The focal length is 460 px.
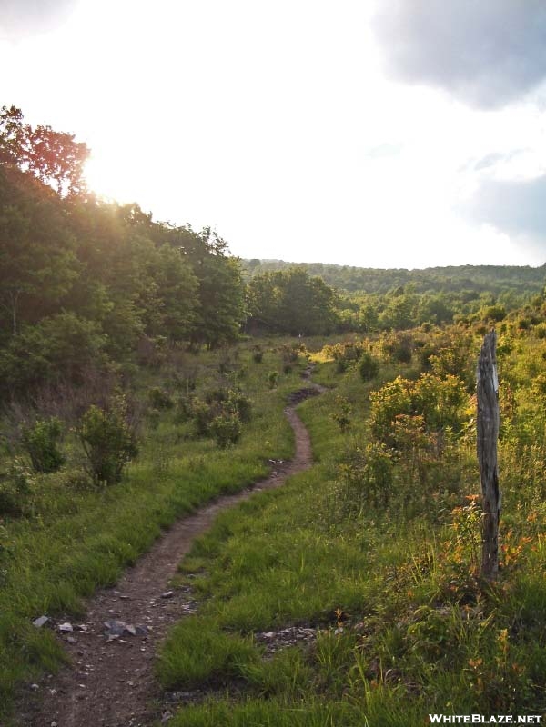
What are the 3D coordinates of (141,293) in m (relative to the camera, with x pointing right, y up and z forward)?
(-9.60, 5.08, 33.53)

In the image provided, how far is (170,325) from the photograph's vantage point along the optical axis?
128ft

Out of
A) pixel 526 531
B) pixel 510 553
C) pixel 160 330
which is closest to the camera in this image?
pixel 510 553

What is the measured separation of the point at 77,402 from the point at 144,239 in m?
21.4

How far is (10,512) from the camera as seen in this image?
7.96m

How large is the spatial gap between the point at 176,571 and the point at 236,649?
2631 millimetres

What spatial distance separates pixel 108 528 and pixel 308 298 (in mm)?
71821

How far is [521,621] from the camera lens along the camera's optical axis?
382cm

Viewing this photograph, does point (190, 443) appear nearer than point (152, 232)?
Yes

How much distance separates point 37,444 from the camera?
34.3 feet

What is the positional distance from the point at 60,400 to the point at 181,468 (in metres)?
7.34

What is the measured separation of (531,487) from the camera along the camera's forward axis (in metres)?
7.00

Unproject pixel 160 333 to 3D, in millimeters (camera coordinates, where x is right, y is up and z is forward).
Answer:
(-9290, 2520, 37969)

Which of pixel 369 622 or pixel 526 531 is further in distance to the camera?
pixel 526 531

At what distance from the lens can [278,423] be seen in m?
18.0

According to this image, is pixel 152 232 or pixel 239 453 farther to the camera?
pixel 152 232

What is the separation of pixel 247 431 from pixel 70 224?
15.9 meters

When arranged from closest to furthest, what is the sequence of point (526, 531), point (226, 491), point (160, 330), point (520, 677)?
point (520, 677), point (526, 531), point (226, 491), point (160, 330)

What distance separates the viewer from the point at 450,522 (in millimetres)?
6402

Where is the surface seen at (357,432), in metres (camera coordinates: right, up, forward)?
(2.64, -2.16, 14.41)

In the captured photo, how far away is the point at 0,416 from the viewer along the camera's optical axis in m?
17.1

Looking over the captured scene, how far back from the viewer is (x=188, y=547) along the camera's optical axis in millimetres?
7770

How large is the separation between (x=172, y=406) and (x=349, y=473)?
13452 mm
